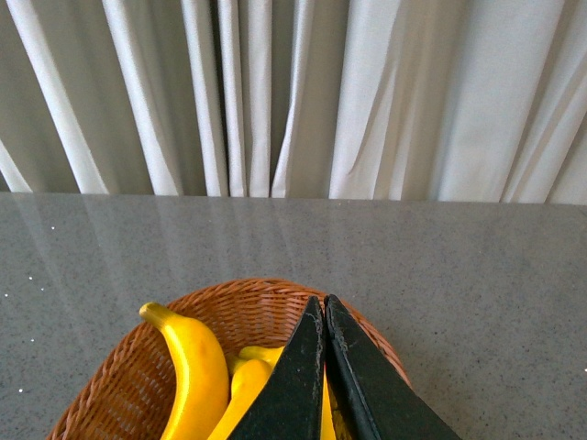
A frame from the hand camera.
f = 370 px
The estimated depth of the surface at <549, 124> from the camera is 51.8 centimetres.
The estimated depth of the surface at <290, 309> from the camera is 35.4 centimetres.
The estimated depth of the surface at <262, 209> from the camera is 60.8 centimetres.
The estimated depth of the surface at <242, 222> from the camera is 57.5 centimetres.
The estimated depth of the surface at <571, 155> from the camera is 56.1 centimetres.
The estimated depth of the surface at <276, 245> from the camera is 52.6 centimetres.
